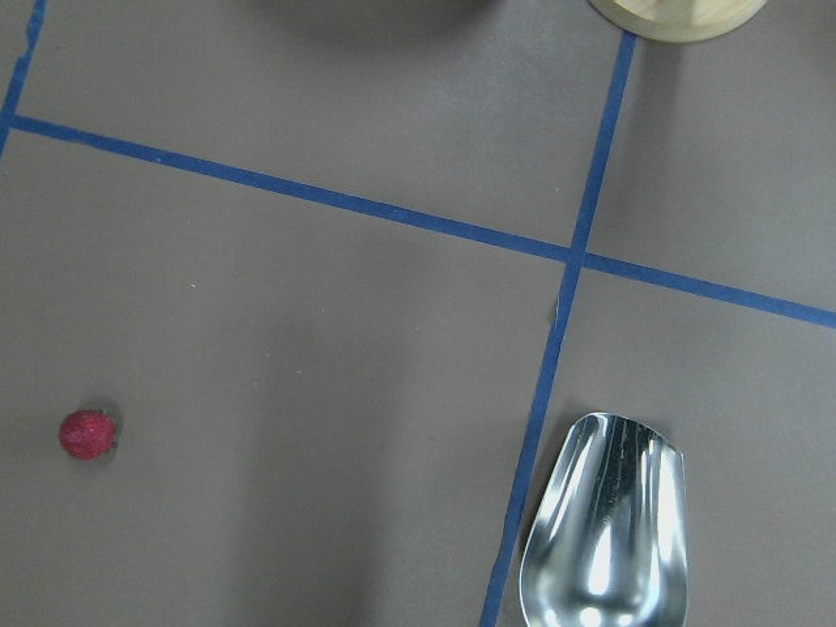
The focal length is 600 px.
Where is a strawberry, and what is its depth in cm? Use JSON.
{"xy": [88, 434], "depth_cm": 37.2}
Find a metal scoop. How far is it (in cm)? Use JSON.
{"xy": [608, 521], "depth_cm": 36.9}
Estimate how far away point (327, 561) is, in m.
0.390
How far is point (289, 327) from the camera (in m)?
0.401
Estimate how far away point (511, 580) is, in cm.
38.7
